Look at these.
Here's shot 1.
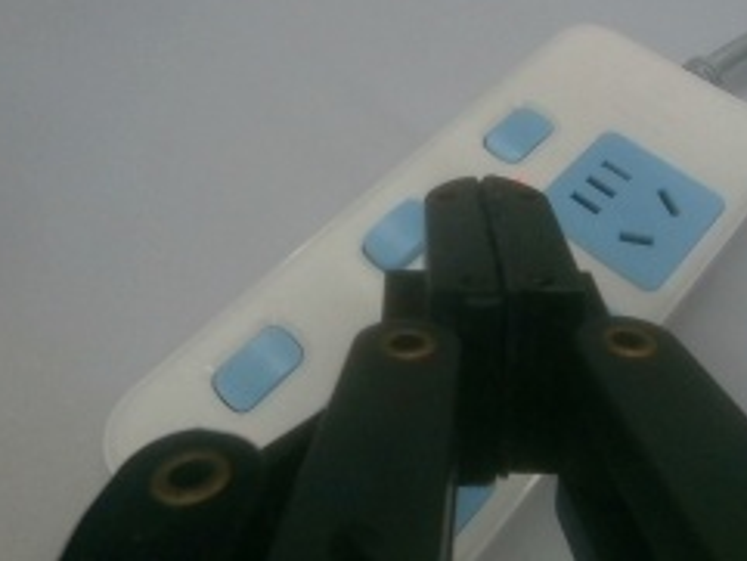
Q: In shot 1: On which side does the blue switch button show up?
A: Left.
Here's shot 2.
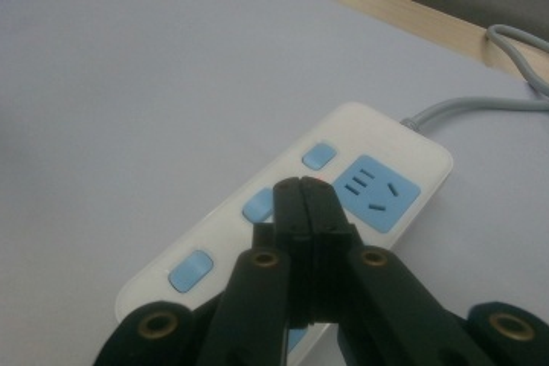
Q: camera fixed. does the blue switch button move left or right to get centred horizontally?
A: Right.
